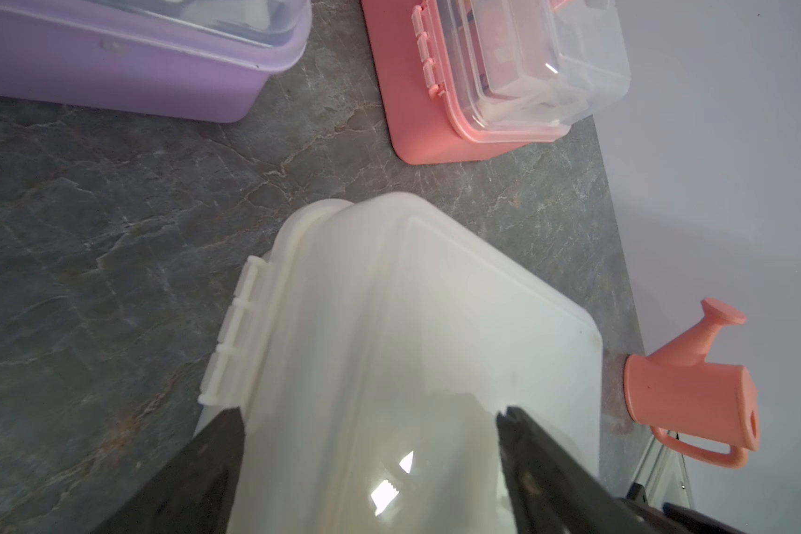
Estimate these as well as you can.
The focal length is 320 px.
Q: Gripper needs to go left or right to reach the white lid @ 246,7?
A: The white lid @ 246,7? left.
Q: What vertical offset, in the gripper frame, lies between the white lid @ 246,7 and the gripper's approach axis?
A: Shift 0.111 meters up to line up.
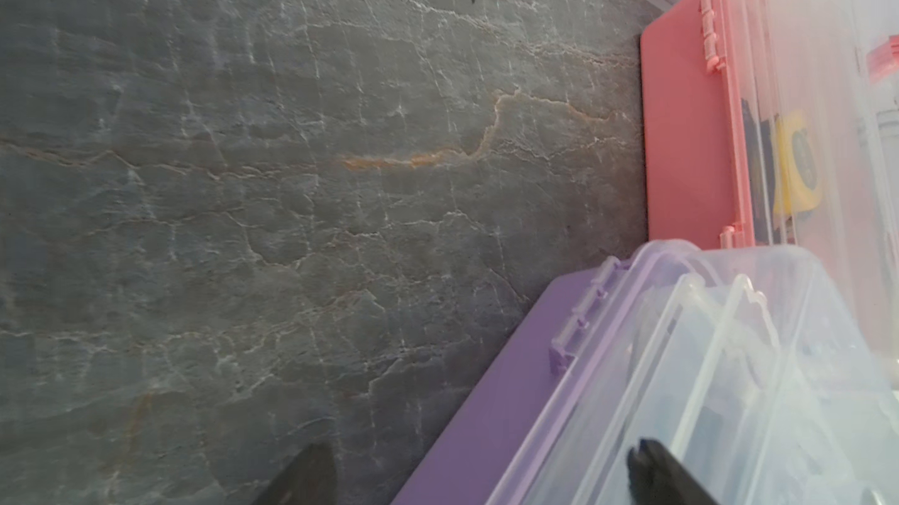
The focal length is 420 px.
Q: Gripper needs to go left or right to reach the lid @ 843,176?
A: The lid @ 843,176? right.
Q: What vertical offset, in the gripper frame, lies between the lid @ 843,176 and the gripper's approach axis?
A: Shift 0.008 meters up to line up.
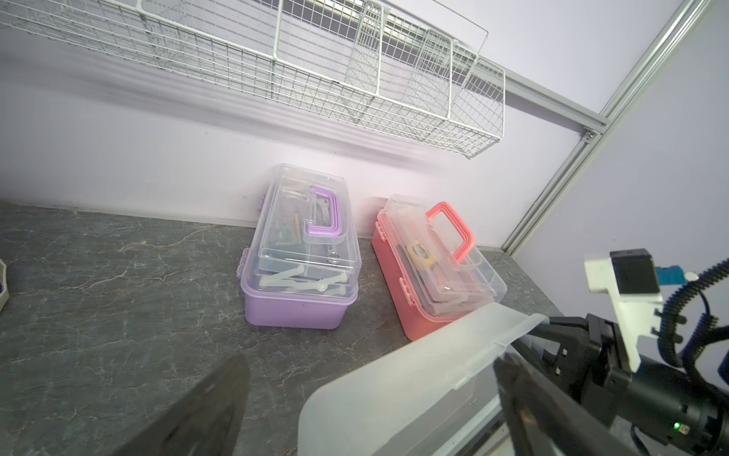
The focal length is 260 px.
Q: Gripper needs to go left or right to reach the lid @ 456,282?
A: The lid @ 456,282? right.
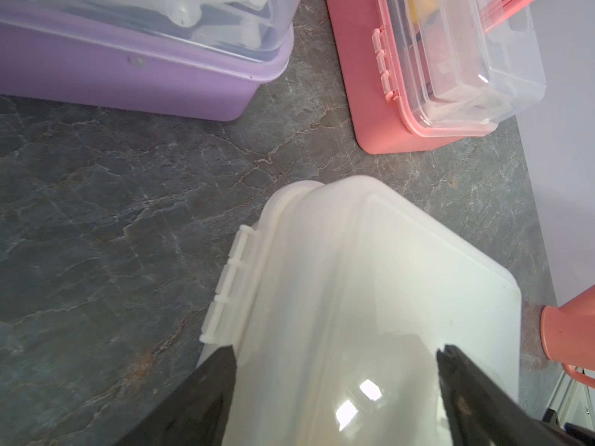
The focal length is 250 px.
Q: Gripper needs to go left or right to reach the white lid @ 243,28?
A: The white lid @ 243,28? left.
